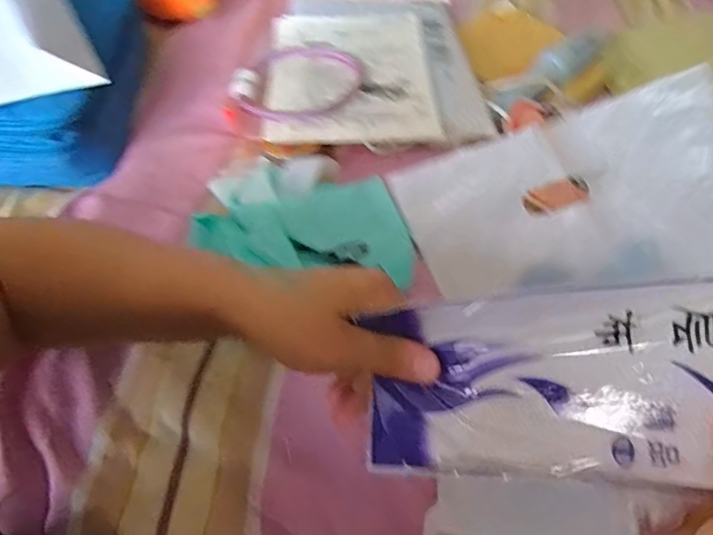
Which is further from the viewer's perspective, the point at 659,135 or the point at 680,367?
the point at 659,135

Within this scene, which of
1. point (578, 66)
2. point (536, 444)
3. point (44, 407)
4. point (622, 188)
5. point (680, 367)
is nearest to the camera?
point (680, 367)

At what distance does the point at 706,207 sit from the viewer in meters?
0.27

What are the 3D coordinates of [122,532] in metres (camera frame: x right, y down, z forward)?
(-0.141, 0.161, 0.310)

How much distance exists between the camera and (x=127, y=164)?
50.4 centimetres

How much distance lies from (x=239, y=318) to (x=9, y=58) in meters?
0.54

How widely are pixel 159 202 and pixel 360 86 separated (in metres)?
0.24

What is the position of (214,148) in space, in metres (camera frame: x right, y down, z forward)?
(-0.148, -0.125, 0.524)

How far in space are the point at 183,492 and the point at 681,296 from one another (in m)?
0.31

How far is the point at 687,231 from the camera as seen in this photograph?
28.1 centimetres

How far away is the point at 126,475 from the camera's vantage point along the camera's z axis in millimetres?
332

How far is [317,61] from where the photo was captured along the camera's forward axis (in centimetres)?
55.8

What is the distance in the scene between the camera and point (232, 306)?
0.833 ft

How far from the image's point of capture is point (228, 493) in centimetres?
32.4

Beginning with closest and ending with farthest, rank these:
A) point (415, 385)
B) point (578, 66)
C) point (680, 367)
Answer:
point (680, 367)
point (415, 385)
point (578, 66)

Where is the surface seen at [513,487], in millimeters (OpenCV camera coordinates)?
(96, 134, 293)

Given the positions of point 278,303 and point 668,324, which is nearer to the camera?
point 668,324

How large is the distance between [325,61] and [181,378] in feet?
1.25

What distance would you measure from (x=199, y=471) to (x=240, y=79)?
390 mm

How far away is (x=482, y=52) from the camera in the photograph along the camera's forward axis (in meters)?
0.69

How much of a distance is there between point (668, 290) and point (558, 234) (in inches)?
5.08

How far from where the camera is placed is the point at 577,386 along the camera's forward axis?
22.0cm

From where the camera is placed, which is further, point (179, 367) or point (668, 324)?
point (179, 367)
